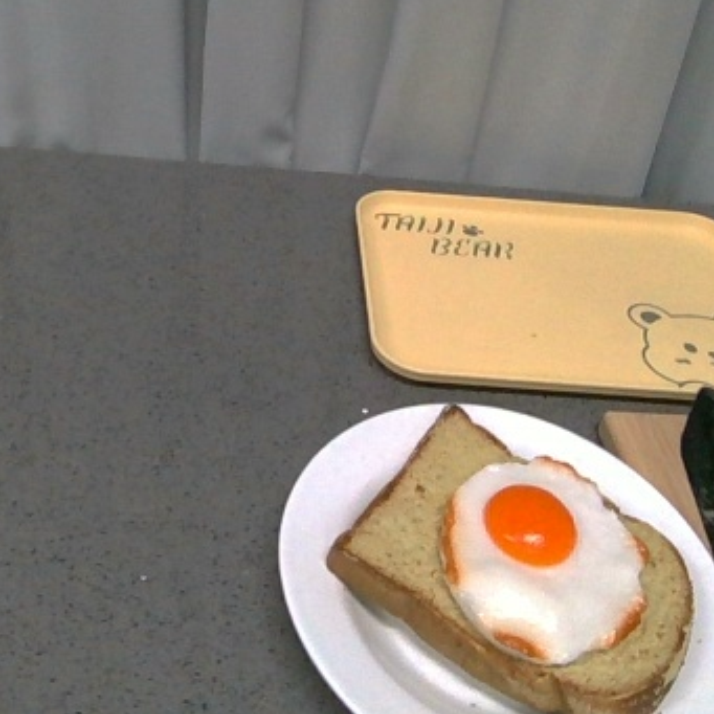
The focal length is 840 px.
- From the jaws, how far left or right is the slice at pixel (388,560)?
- right: 4.8cm
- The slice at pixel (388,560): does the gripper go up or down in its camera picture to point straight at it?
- down
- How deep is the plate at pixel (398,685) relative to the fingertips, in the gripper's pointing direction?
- 12.4cm
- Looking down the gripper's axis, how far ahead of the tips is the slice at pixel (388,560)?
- 16.0cm
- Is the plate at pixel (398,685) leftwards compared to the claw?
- no
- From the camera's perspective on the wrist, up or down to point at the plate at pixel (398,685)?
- down
